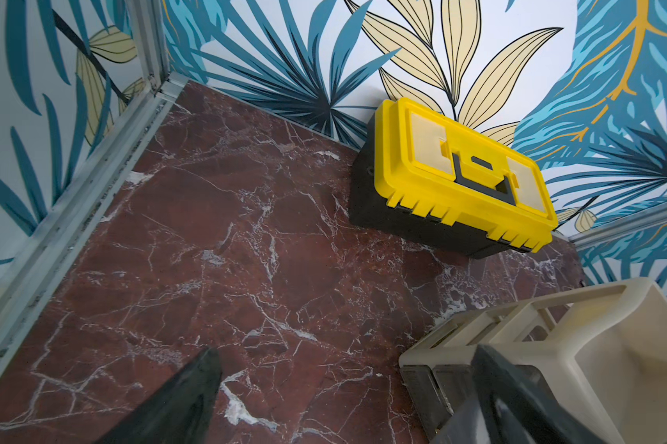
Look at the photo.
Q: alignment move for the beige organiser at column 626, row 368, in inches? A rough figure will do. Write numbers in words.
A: right: twelve inches and down: seven inches
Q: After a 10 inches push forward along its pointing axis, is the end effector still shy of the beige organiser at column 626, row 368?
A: no
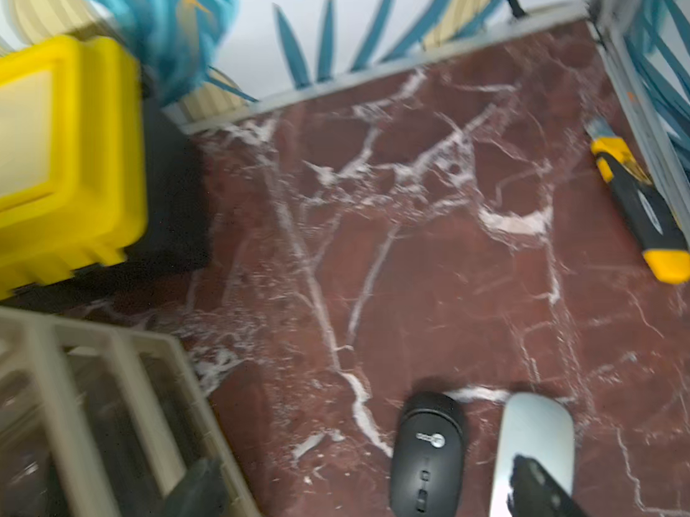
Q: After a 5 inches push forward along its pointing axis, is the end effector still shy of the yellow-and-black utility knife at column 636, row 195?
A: yes
